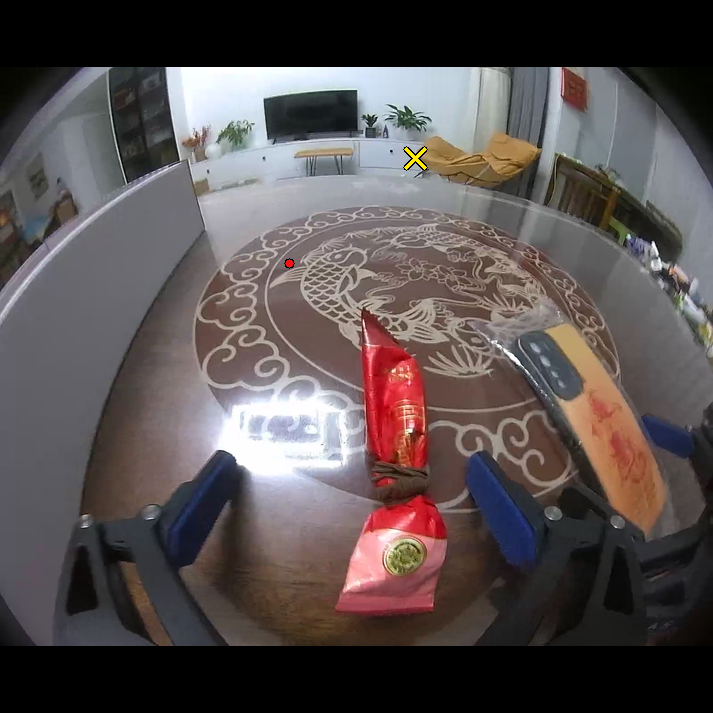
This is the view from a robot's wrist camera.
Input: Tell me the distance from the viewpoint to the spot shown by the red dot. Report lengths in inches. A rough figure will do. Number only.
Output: 9
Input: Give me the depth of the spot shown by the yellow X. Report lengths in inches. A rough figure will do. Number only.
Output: 89
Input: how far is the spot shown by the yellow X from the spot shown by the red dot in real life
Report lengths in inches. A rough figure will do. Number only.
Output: 124
